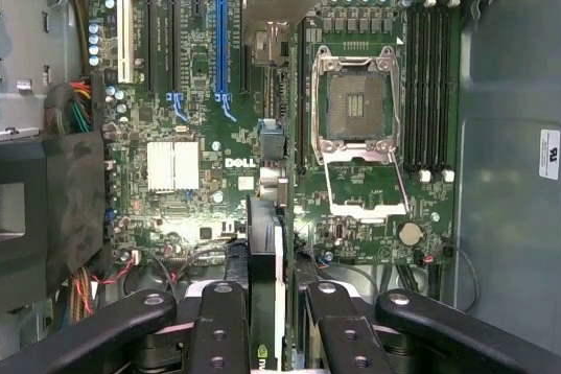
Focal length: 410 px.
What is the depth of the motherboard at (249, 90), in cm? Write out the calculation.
Real size: about 30.7 cm
Opposite edges: (101, 92), (456, 88)
Apparent size = sqrt((456 - 101)^2 + (92 - 88)^2) = 355 px
Distance from the camera = focal length * real size / apparent size = 410 * 30.7 / 355 = 35.5 cm
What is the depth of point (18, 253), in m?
0.23
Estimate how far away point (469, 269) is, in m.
0.34
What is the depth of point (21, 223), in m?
0.23
